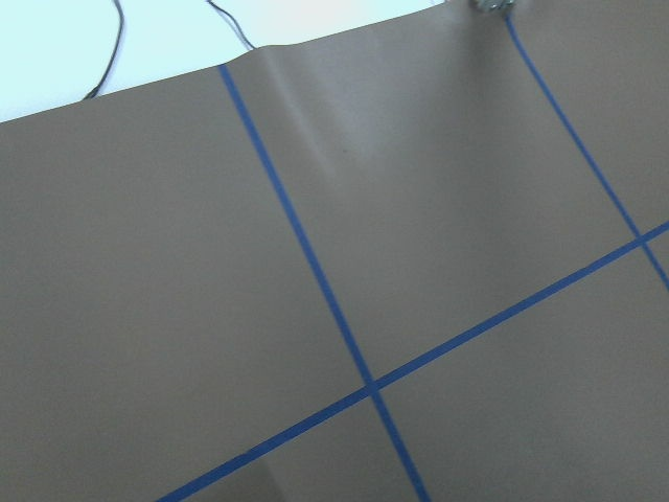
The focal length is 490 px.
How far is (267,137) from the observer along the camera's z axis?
1.794ft

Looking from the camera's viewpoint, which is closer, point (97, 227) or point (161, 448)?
point (161, 448)

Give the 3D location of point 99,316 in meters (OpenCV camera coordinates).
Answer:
(-0.218, 0.059, 0.451)

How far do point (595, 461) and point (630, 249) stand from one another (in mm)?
265

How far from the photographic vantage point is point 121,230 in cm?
48.0

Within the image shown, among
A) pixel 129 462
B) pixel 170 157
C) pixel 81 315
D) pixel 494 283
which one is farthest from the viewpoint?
pixel 494 283

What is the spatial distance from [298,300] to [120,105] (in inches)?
11.19

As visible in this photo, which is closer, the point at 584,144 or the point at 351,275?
the point at 351,275

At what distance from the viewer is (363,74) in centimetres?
60.3

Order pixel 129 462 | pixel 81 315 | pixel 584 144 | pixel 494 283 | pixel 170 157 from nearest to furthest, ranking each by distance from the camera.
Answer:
pixel 129 462, pixel 81 315, pixel 170 157, pixel 494 283, pixel 584 144

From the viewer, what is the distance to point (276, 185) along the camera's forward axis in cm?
53.1

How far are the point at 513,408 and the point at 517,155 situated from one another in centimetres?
31.1

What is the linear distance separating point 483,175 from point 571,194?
0.122 m

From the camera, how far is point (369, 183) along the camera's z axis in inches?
21.97

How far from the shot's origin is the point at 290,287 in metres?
0.500

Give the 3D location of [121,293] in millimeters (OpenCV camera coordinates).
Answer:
(-203, 38, 462)

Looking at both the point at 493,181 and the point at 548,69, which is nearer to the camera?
the point at 493,181

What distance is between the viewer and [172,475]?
42.4 centimetres

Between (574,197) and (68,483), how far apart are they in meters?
0.628

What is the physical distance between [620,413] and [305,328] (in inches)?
14.37

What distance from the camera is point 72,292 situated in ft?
1.486

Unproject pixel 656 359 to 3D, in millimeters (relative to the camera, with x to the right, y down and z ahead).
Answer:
(380, 125, 570)

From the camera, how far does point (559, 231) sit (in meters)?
0.596
